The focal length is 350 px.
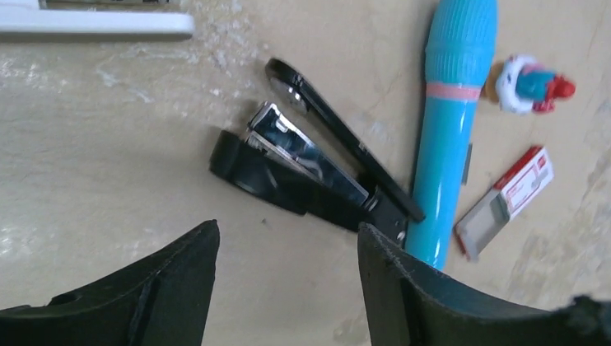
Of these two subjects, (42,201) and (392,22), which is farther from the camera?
(392,22)

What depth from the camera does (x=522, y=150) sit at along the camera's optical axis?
33.7 centimetres

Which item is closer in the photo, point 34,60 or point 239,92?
point 34,60

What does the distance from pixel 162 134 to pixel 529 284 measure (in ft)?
1.34

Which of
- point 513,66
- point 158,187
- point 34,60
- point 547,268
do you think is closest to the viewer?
point 34,60

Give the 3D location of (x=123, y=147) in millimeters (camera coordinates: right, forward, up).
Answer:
(-97, 188, 14)

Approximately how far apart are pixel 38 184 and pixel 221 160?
0.296ft

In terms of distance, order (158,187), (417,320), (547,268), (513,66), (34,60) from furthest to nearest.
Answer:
(547,268), (513,66), (158,187), (34,60), (417,320)

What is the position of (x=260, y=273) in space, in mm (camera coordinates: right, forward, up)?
(-30, 239, -67)

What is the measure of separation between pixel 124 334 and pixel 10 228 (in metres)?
0.15

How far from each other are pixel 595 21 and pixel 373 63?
0.904 ft

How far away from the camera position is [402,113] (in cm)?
26.4

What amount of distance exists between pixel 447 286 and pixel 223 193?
158 millimetres

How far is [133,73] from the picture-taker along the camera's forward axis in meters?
0.18

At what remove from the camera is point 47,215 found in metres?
0.18

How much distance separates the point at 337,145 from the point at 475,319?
0.19 metres

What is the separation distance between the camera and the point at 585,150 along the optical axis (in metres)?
0.39

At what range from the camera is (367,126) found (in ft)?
0.83

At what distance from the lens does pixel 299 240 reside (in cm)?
24.7

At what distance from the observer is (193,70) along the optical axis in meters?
0.20

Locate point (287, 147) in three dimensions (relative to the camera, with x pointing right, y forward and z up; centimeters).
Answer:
(-1.1, 21.3, 1.6)

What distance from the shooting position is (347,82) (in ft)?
0.78

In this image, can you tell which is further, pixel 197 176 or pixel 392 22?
pixel 392 22
